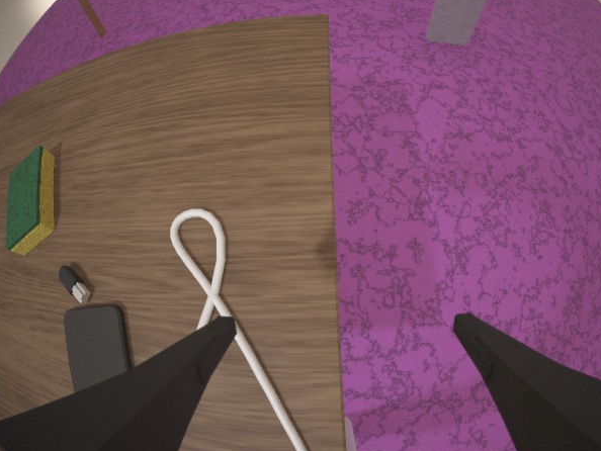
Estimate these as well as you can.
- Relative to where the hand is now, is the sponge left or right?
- Left
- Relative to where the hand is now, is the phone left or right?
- Left
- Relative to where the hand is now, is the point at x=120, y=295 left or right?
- Left
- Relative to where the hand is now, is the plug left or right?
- Left
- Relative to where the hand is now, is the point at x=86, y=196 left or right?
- Left
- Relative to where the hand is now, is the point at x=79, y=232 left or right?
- Left
